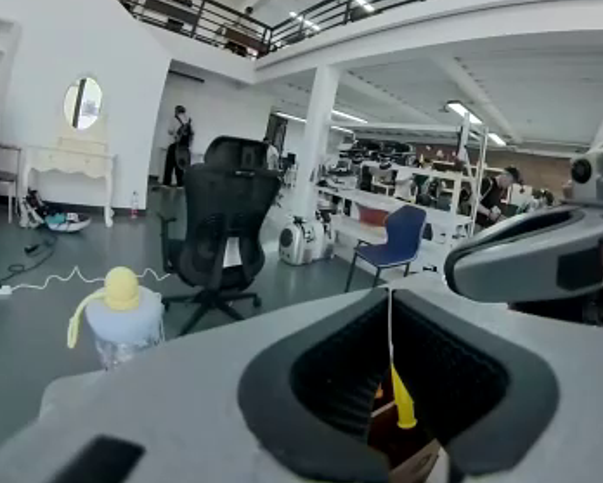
Depth estimate for point (357, 134), please. (in feet) Number only.
Answer: 10.4
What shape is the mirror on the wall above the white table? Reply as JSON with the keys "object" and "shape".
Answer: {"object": "mirror", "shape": "oval"}
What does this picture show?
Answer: A robot's wrist camera looks past dark gripper jaws into a large white-walled workspace with chairs, cluttered shelves, a vanity table with a mirror and a few people in the background.
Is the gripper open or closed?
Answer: The gripper's jaws look closed or nearly closed, with their tips meeting.
Any idea how far point (543, 63) is from the black office chair at pixel (220, 220) (feet)? Number only.
Answer: 11.6
How far is it from point (357, 134) over to point (293, 232) (feet)? Number only.
Answer: 5.1
